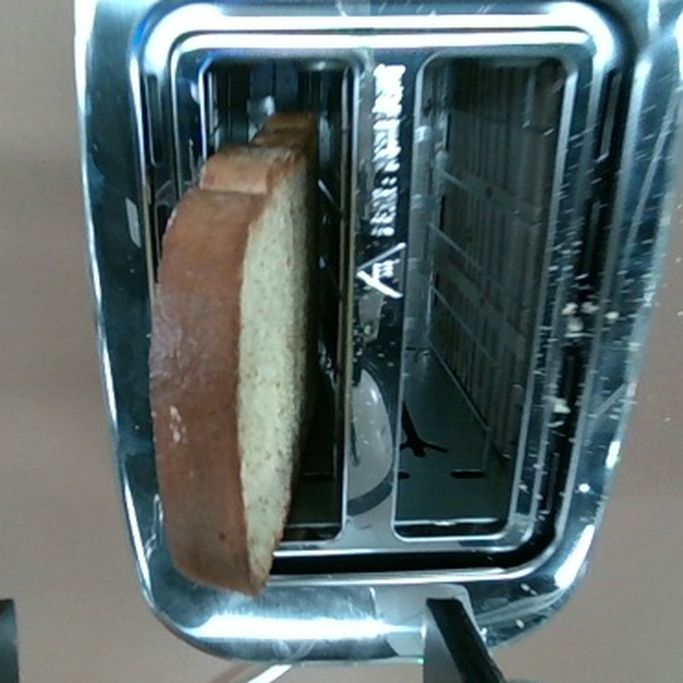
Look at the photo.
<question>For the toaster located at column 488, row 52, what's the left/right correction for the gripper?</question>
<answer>6.3 centimetres right.</answer>
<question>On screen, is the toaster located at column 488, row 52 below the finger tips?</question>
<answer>No.</answer>
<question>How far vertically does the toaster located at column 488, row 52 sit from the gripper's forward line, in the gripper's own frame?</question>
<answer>13.1 centimetres up.</answer>
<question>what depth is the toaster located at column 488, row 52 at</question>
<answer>About 16.8 centimetres.</answer>
